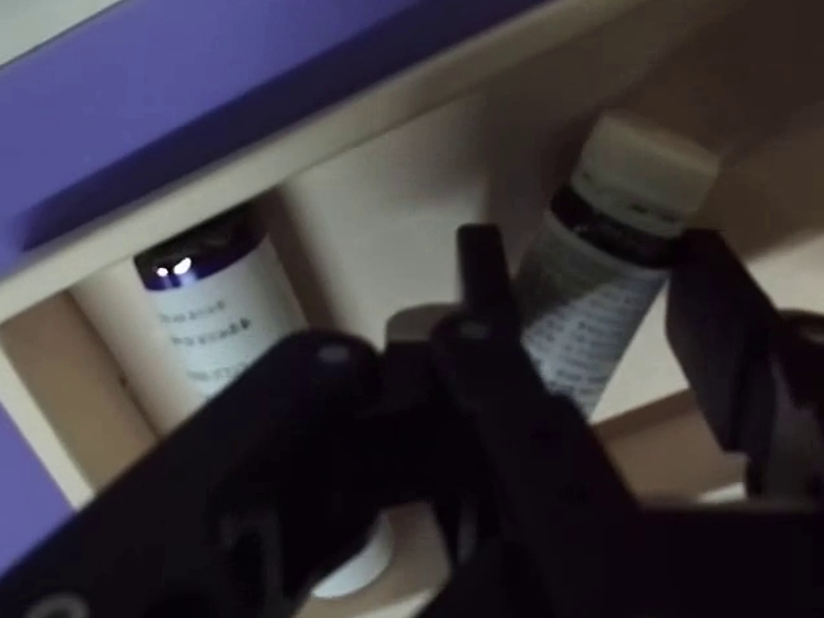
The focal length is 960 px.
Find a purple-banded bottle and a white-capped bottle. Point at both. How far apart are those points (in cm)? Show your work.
Purple-banded bottle: at (220, 303), depth ~ 16.9 cm
White-capped bottle: at (592, 303), depth ~ 15.9 cm
Gap across the image ~ 6.4 cm
Depth gap = 16.9 - 15.9 = 1.0 cm
Total distance = sqrt(gap across the image**2 + depth gap**2) = sqrt(6.4**2 + 1.0**2) = 6.5 cm
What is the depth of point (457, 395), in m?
0.109
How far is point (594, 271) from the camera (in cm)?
15.8
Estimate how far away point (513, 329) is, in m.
0.129
